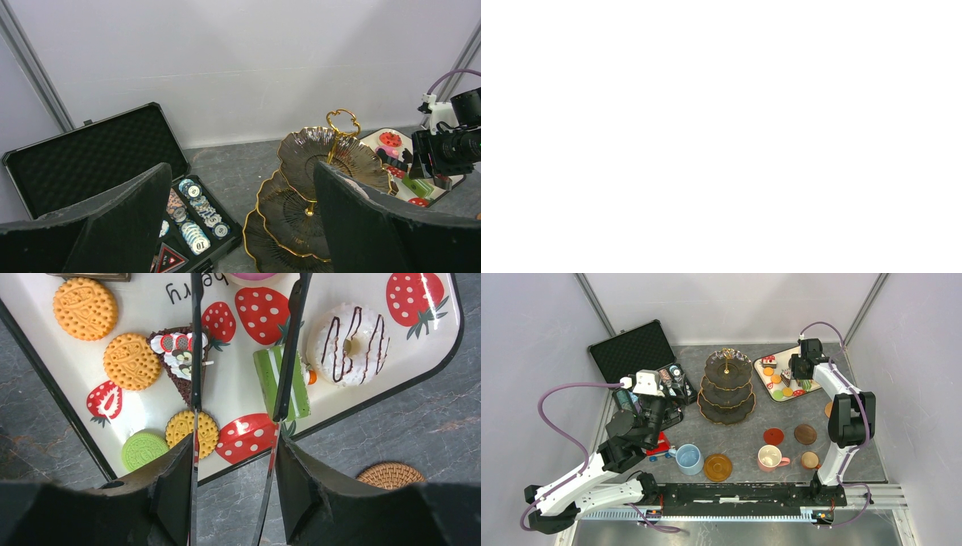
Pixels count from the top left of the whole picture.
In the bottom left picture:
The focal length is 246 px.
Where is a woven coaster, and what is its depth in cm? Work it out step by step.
Location: (391, 475)
Opposite edges: (357, 475), (423, 475)
Apparent size = 423 - 357 = 66 px
Real size: about 7.3 cm
Depth = focal length * real size / apparent size = 246 * 7.3 / 66 = 27.2 cm
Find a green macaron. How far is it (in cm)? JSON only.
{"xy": [144, 449], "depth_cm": 22.5}
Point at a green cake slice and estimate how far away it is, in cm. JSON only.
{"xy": [269, 381], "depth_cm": 20.2}
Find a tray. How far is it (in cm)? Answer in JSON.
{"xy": [232, 375], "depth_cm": 22.6}
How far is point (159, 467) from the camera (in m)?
0.093
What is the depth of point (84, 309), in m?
0.196
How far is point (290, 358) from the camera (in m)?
0.136
